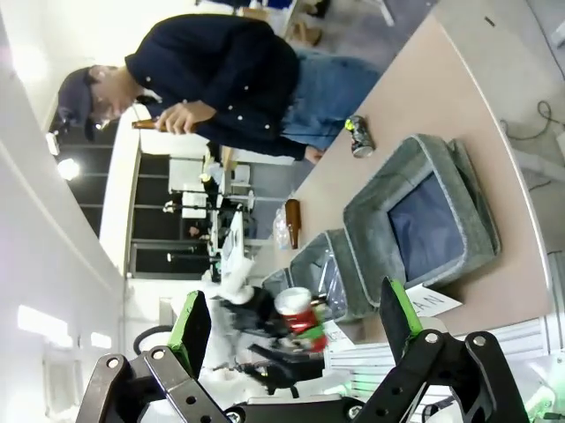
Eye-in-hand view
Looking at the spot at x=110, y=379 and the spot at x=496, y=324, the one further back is the spot at x=496, y=324.
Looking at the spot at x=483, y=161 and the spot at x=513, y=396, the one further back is the spot at x=483, y=161.
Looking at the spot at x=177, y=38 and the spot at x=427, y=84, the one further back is the spot at x=177, y=38.
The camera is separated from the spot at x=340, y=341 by 31.7 inches.
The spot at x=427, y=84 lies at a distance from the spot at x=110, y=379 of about 25.8 inches.
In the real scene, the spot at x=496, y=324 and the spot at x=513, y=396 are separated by 16.9 inches, point to point.
